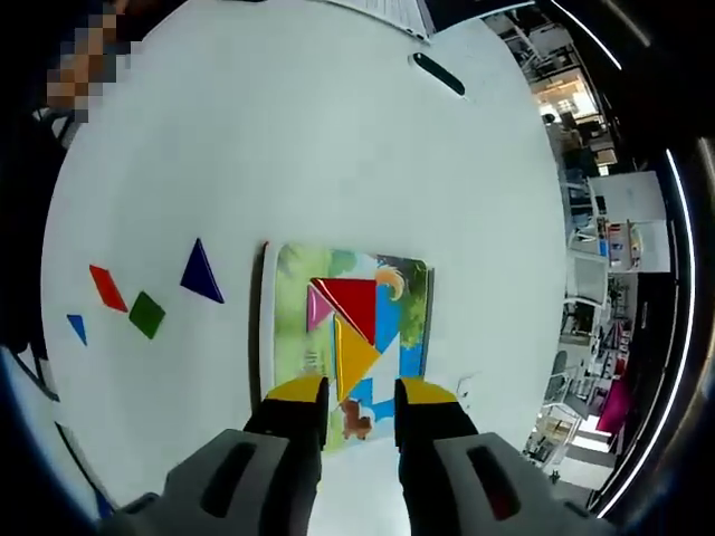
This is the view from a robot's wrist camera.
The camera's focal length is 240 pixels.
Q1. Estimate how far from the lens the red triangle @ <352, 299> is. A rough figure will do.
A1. The red triangle @ <352, 299> sits about 20 cm away.

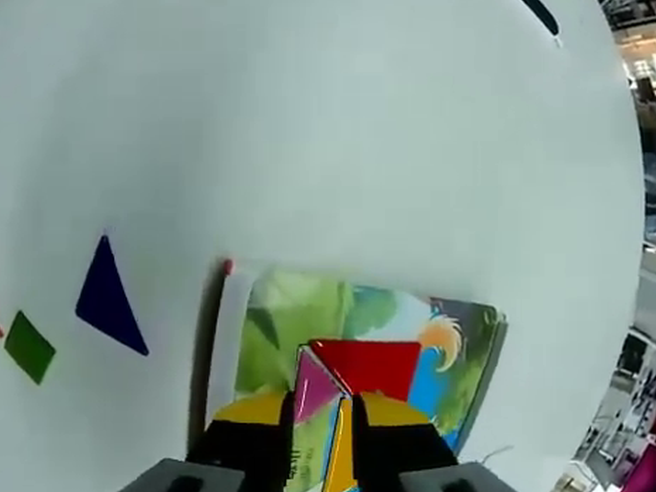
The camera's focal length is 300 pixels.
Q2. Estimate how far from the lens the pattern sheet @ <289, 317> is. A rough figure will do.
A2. The pattern sheet @ <289, 317> sits about 12 cm away.

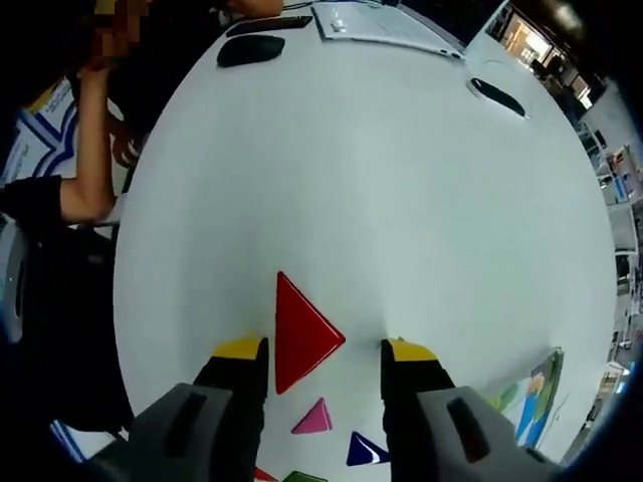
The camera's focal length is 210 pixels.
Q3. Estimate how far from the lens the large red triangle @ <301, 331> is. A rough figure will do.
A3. The large red triangle @ <301, 331> sits about 12 cm away.

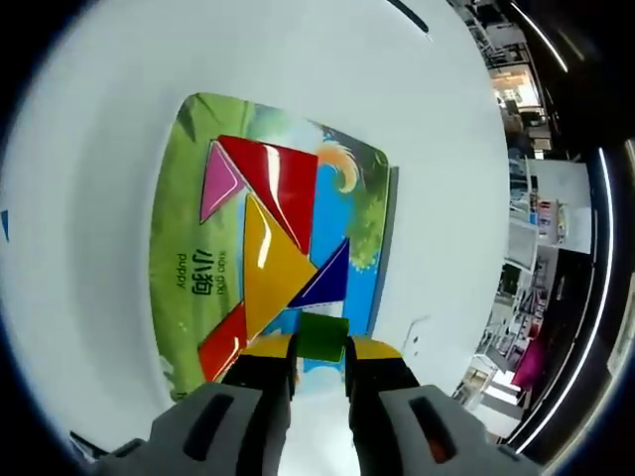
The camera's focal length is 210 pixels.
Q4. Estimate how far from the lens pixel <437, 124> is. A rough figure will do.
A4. Pixel <437, 124> sits about 23 cm away.

